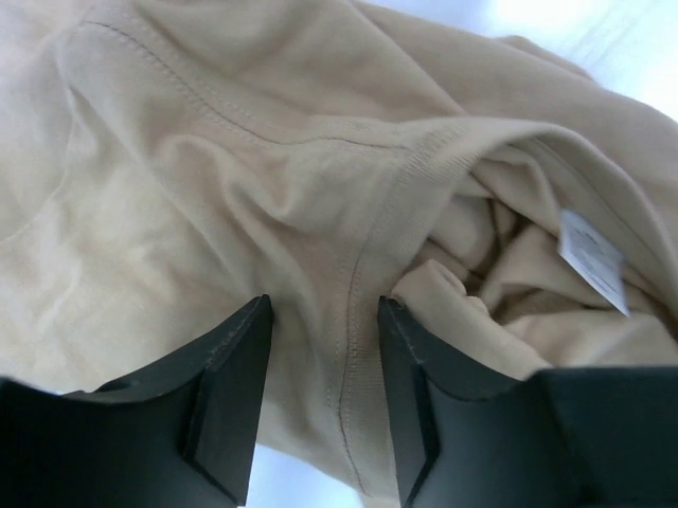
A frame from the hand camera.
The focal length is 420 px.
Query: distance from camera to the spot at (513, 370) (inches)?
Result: The spot at (513, 370) sits about 4.9 in away.
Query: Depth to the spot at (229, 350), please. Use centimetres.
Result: 9.5 cm from the camera.
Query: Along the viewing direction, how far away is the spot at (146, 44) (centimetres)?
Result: Close to 14.5 cm.
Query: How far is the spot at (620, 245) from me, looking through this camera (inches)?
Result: It's about 5.8 in away.
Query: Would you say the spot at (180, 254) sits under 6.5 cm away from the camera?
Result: nope
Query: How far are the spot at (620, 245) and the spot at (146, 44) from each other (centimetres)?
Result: It's about 18.3 cm.
